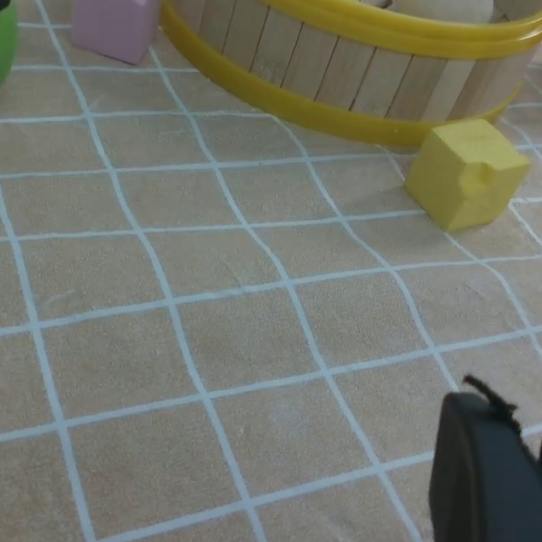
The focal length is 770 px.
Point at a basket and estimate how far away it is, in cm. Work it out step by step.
Location: (370, 73)
Edge pixels: (171, 42), (539, 42)
Size in the image = 539 - 171 = 368 px
True size ≈ 18.1 cm
Depth = focal length × true size / size in the image = 770 × 18.1 / 368 = 37.9 cm
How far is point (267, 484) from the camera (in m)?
0.23
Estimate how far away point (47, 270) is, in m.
0.27
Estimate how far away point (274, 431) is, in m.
0.25
